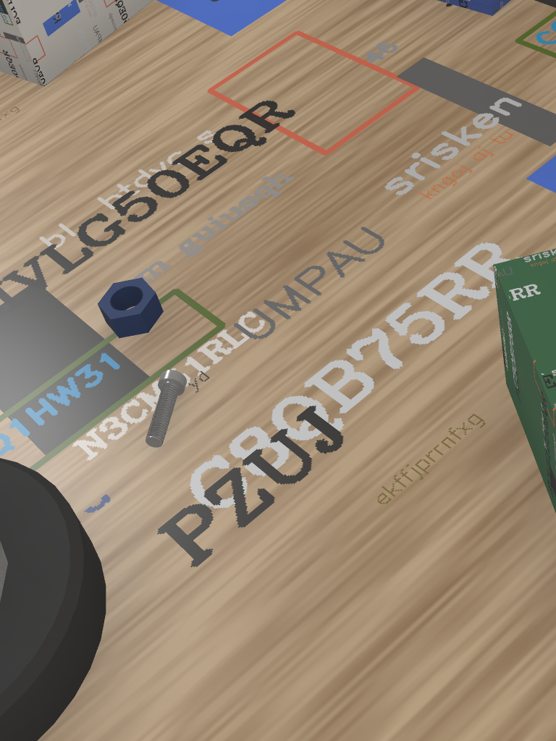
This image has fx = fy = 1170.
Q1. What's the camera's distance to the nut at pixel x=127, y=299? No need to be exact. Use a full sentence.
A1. From the lens, the nut at pixel x=127, y=299 is about 0.58 meters away.

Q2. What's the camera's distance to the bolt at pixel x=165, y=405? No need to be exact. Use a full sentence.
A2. From the lens, the bolt at pixel x=165, y=405 is about 0.52 meters away.

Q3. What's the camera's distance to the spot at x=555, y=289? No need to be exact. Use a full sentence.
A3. From the lens, the spot at x=555, y=289 is about 0.43 meters away.

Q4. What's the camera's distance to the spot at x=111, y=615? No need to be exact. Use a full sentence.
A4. From the lens, the spot at x=111, y=615 is about 0.46 meters away.

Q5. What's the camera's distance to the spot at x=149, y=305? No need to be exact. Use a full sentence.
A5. From the lens, the spot at x=149, y=305 is about 0.56 meters away.

